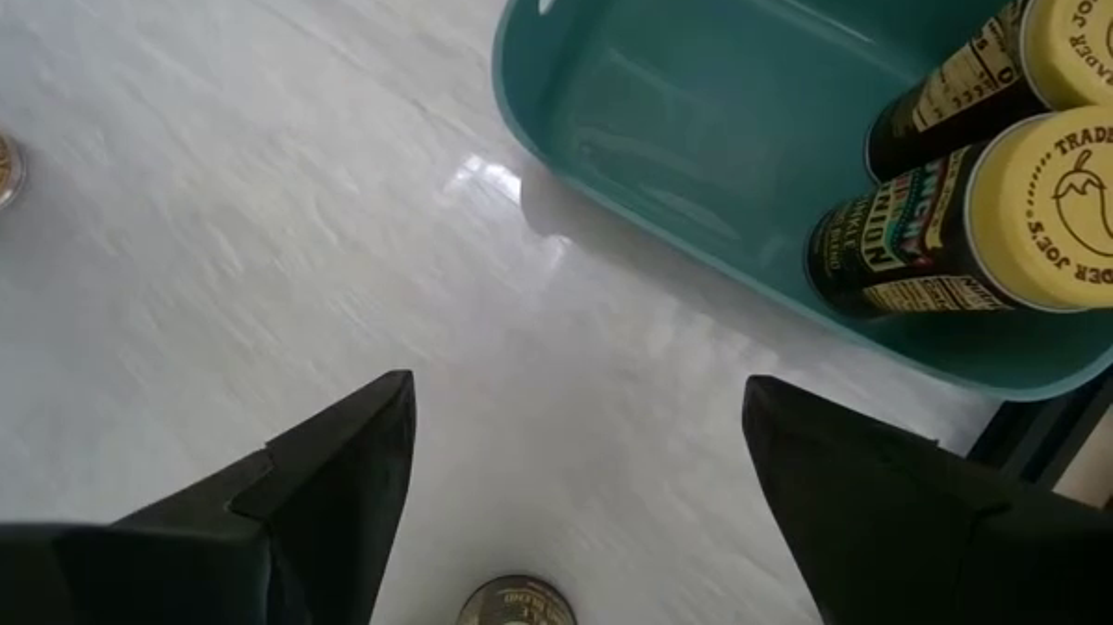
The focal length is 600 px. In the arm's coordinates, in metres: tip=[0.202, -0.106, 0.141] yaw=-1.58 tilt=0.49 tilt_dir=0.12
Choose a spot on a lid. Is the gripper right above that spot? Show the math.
Lid: pixel (1041, 190)
Where the gripper would land: (576, 379)
Offset right in the image: about 0.110 m
Offset up in the image: about 0.047 m
Image right, in the arm's axes = (cos(yaw), sin(yaw)) = (cos(-1.58), sin(-1.58)) = (-0.009, -1.000)
Image up, in the arm's axes = (-sin(yaw), cos(yaw)) = (1.000, -0.009)
Move = offset right * image right + offset up * image up = 0.110 * (-0.009, -1.000) + 0.047 * (1.000, -0.009) = (0.046, -0.110) m
Target = tip + move = (0.202, -0.106) + (0.046, -0.110) = (0.248, -0.216) m
Distance to move = sqrt(0.046^2 + (-0.110)^2) = 0.119 m
Lined up (within 0.02 m)? 0.119 >= 0.02, so no
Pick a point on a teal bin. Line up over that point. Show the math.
Teal bin: pixel (702, 71)
Where the gripper would land: (576, 379)
Offset right in the image: about 0.055 m
Offset up in the image: about 0.132 m
Image right, in the arm's axes = (cos(yaw), sin(yaw)) = (cos(-1.58), sin(-1.58)) = (-0.009, -1.000)
Image up, in the arm's axes = (-sin(yaw), cos(yaw)) = (1.000, -0.009)
Move = offset right * image right + offset up * image up = 0.055 * (-0.009, -1.000) + 0.132 * (1.000, -0.009) = (0.132, -0.056) m
Target = tip + move = (0.202, -0.106) + (0.132, -0.056) = (0.334, -0.162) m
Distance to move = sqrt(0.132^2 + (-0.056)^2) = 0.143 m
Lined up already (within 0.02 m)? 0.143 >= 0.02, so no
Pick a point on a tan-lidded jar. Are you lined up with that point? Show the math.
Tan-lidded jar: pixel (1028, 69)
Where the gripper would land: (576, 379)
Offset right in the image: about 0.122 m
Offset up in the image: about 0.085 m
Image right, in the arm's axes = (cos(yaw), sin(yaw)) = (cos(-1.58), sin(-1.58)) = (-0.009, -1.000)
Image up, in the arm's axes = (-sin(yaw), cos(yaw)) = (1.000, -0.009)
Move = offset right * image right + offset up * image up = 0.122 * (-0.009, -1.000) + 0.085 * (1.000, -0.009) = (0.084, -0.123) m
Target = tip + move = (0.202, -0.106) + (0.084, -0.123) = (0.286, -0.229) m
Distance to move = sqrt(0.084^2 + (-0.123)^2) = 0.149 m
Lined up (within 0.02 m)? 0.149 >= 0.02, so no
